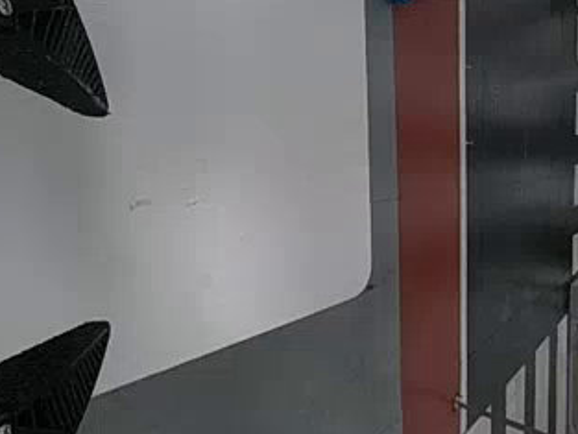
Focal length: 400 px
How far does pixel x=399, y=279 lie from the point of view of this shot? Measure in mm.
2268 millimeters
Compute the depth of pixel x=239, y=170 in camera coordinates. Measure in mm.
376 millimeters
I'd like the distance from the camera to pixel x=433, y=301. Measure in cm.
256.6 centimeters
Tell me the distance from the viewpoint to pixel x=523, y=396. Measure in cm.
396.3 centimeters
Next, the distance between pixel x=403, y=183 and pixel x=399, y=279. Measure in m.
0.534 meters
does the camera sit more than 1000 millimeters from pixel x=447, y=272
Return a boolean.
true
